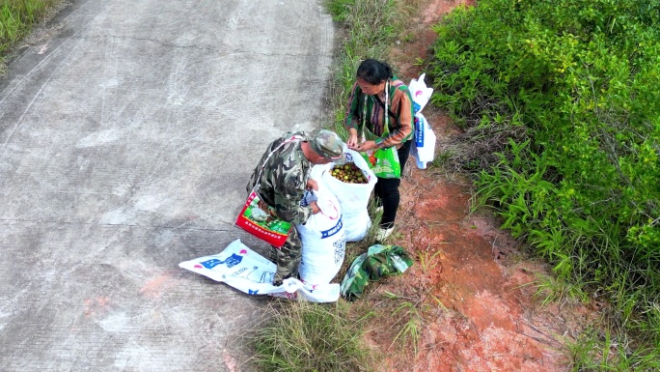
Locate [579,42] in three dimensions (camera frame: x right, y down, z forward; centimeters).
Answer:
(222, -127, 489)

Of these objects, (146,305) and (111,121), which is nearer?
(146,305)

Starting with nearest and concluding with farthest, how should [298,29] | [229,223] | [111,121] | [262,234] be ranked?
[262,234]
[229,223]
[111,121]
[298,29]

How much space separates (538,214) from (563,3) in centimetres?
207

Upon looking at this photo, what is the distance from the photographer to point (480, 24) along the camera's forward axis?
5.43m

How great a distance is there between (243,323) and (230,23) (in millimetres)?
4028

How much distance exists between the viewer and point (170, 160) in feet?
15.0

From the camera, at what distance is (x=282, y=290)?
11.4ft

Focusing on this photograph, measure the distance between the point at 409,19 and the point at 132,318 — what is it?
4.67 meters

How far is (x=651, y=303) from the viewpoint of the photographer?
11.7ft

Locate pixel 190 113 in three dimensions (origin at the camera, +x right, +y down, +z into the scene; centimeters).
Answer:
(-129, -67, 508)

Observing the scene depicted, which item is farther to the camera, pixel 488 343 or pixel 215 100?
pixel 215 100

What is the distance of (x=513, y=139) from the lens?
480 centimetres

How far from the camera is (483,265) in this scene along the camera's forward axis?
3980 millimetres

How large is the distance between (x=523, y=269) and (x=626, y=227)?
78 cm

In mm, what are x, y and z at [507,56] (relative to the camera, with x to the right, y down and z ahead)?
(1657, -1210, 5141)

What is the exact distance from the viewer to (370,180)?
3.62 meters

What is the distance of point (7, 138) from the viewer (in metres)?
4.63

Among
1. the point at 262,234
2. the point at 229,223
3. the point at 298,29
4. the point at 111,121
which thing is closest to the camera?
the point at 262,234

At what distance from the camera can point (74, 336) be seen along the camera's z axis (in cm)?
333

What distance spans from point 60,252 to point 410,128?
254 centimetres

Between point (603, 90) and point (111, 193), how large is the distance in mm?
3926

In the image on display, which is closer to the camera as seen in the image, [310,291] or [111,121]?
[310,291]
